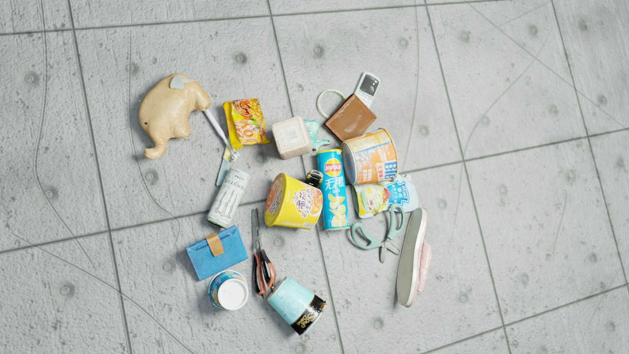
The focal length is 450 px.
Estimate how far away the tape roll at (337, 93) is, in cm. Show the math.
Edges: (338, 90), (318, 112)
True size across the view: about 8.3 cm
Size in pixels = sqrt((338 - 318)^2 + (112 - 90)^2) = 30 px
Depth = focal length * true size / size in pixels = 450 * 8.3 / 30 = 124.5 cm
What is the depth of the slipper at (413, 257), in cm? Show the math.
Edges: (416, 208), (404, 307)
True size across the view: about 26.8 cm
Size in pixels = sqrt((416 - 404)^2 + (307 - 208)^2) = 100 px
Depth = focal length * true size / size in pixels = 450 * 26.8 / 100 = 120.6 cm
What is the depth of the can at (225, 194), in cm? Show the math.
Edges: (240, 169), (217, 225)
True size across the view: about 15.0 cm
Size in pixels = sqrt((240 - 217)^2 + (225 - 169)^2) = 61 px
Depth = focal length * true size / size in pixels = 450 * 15.0 / 61 = 110.7 cm
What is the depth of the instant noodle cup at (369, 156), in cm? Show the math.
Edges: (380, 128), (380, 182)
True size across the view: about 14.4 cm
Size in pixels = 182 - 128 = 54 px
Depth = focal length * true size / size in pixels = 450 * 14.4 / 54 = 120.0 cm
